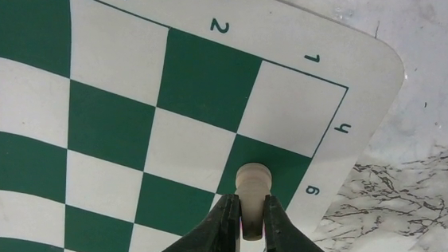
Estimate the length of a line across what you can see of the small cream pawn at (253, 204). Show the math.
Actual size ≈ 3.6 cm
Edges: (253, 163), (253, 240)
Apparent size = 240 − 163 = 77 px
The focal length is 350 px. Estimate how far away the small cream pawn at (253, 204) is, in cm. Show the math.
Distance from the camera = focal length × actual size ÷ apparent size = 350 × 3.6 ÷ 77 = 16.4 cm
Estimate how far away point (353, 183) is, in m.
0.172
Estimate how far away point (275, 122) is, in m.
0.153
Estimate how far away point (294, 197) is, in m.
0.176
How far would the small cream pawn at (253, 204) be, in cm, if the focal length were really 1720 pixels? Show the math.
Distance from the camera = focal length × actual size ÷ apparent size = 1720 × 3.6 ÷ 77 = 80.4 cm
